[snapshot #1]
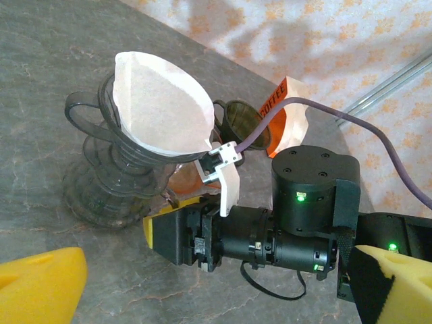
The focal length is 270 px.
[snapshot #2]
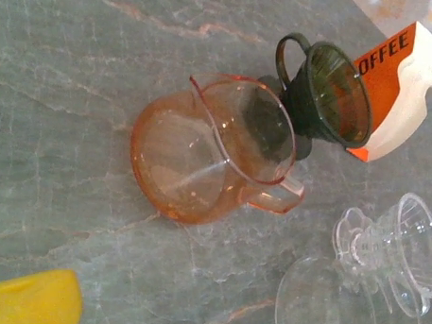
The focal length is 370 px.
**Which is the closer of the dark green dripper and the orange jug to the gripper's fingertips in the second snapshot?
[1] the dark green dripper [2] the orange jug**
2

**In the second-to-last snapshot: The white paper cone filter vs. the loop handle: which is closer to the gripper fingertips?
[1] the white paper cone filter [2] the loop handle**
1

